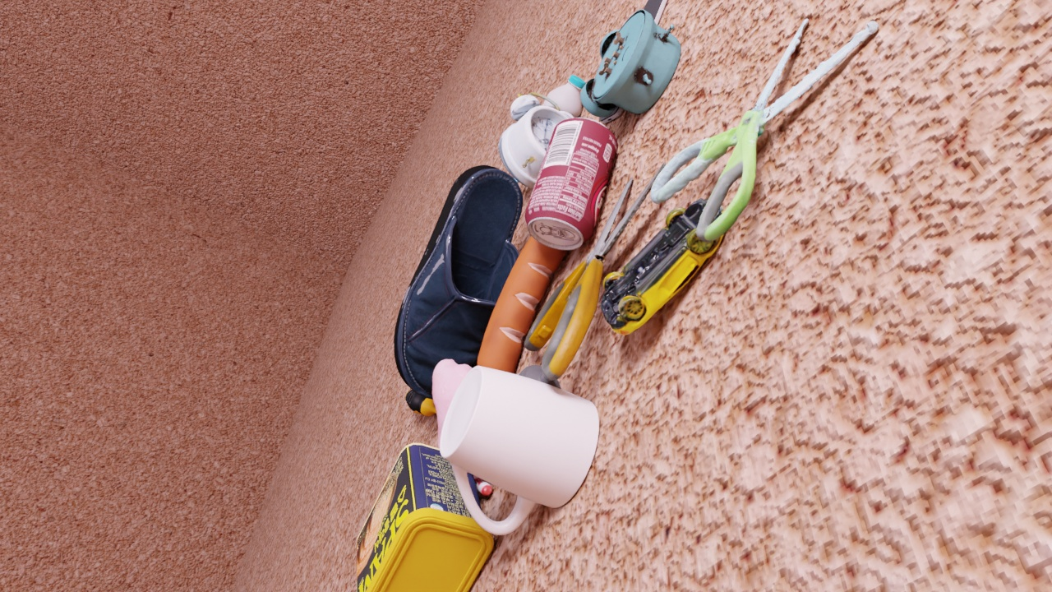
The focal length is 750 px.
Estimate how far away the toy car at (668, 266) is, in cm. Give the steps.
Edges: (600, 307), (706, 203)
Physical size across the line of sight ≈ 9.7 cm
Apparent size = √((706 - 600)² + (307 - 203)²) = 148 px
Distance from the camera = focal length · physical size / apparent size = 750 · 9.7 / 148 = 49.2 cm
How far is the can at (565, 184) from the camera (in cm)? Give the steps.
Edges: (592, 120), (550, 248)
Physical size across the line of sight ≈ 12.3 cm
Apparent size = √((592 - 550)² + (248 - 120)²) = 135 px
Distance from the camera = focal length · physical size / apparent size = 750 · 12.3 / 135 = 68.3 cm
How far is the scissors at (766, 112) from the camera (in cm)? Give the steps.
Edges: (878, 23), (695, 234)
Physical size across the line of sight ≈ 17.2 cm
Apparent size = √((878 - 695)² + (234 - 23)²) = 279 px
Distance from the camera = focal length · physical size / apparent size = 750 · 17.2 / 279 = 46.2 cm
